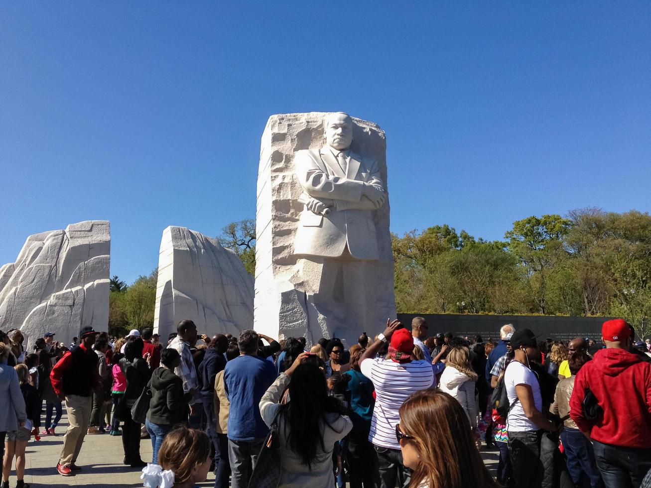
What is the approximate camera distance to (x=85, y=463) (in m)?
6.01

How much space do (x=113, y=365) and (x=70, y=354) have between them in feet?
4.38

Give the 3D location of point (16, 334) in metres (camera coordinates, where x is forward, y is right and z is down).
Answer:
(7.85, -4.35, 1.27)

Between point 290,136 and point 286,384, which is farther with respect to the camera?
point 290,136

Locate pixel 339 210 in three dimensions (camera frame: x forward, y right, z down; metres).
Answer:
(9.52, 0.25, -0.57)

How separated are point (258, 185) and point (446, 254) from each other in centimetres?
2322

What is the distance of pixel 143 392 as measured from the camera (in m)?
4.91

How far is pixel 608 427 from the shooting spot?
3.09m

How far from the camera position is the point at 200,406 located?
5457 mm

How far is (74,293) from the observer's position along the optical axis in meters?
16.3

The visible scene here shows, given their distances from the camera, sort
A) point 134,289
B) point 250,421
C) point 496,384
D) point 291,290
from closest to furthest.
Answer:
point 250,421, point 496,384, point 291,290, point 134,289

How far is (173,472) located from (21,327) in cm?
1573

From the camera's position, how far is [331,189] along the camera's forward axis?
9.34 meters

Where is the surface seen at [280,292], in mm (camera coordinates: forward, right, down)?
(9117, -740, 793)

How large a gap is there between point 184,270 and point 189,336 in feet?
41.0

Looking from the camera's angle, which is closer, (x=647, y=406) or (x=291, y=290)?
(x=647, y=406)

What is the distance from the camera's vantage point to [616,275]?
27656 mm

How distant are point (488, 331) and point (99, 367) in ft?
33.0

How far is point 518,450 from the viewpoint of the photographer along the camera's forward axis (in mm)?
3676

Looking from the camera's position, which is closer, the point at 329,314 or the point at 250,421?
the point at 250,421

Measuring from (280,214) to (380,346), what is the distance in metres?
6.05

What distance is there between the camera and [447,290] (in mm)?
28641

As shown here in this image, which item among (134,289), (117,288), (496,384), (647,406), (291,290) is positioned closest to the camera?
(647,406)
